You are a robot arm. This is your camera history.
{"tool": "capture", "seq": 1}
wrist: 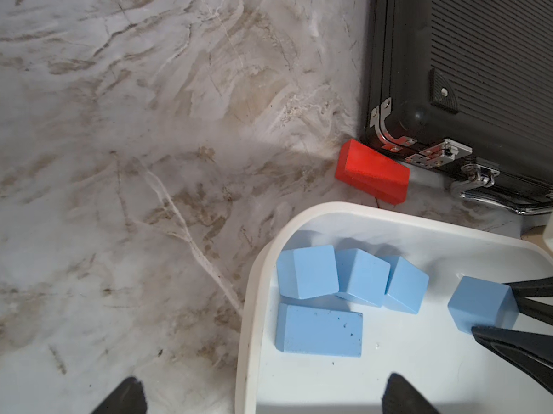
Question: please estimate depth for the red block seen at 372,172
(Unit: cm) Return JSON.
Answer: {"result_cm": 24.9}

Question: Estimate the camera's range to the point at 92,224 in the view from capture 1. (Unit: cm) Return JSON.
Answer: {"result_cm": 18.2}

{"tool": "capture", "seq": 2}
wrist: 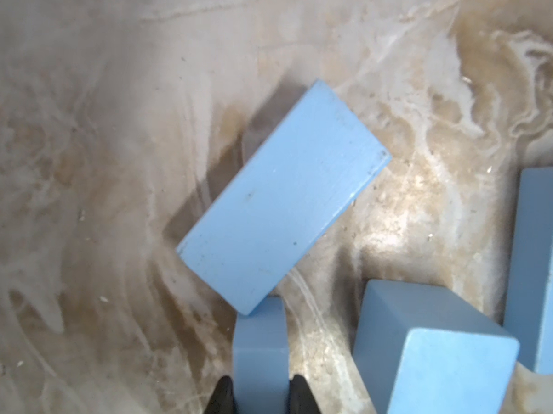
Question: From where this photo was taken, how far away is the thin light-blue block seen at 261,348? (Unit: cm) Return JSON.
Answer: {"result_cm": 7.7}

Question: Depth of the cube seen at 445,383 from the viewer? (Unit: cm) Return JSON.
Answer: {"result_cm": 8.0}

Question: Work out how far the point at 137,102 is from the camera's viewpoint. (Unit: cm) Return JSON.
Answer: {"result_cm": 9.3}

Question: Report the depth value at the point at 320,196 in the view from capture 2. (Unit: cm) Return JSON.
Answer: {"result_cm": 8.5}

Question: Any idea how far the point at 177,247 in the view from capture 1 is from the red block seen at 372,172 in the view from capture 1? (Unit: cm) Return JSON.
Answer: {"result_cm": 15.7}

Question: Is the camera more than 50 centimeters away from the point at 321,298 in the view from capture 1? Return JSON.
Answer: {"result": false}

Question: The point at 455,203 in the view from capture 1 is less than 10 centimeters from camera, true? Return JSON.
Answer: {"result": false}

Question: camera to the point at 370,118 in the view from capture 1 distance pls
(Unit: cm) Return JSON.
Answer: {"result_cm": 25.0}

